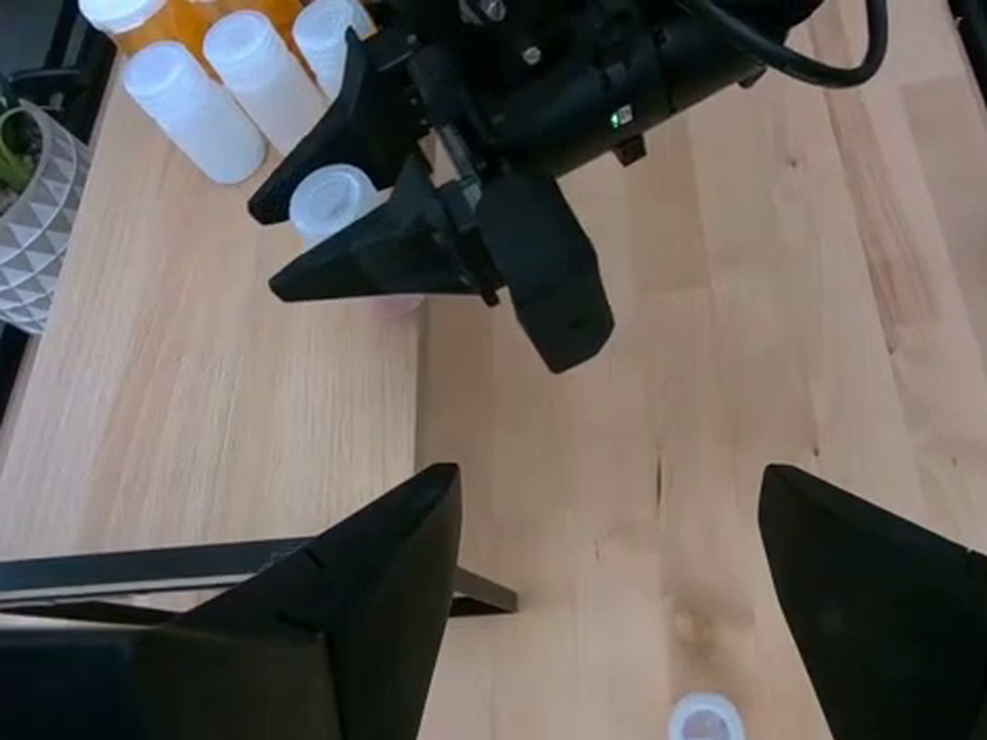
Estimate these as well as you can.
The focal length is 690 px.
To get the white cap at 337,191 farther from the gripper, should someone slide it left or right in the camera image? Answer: left
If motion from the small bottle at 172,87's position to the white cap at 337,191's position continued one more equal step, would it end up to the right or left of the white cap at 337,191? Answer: right
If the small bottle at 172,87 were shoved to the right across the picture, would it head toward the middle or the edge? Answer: the middle
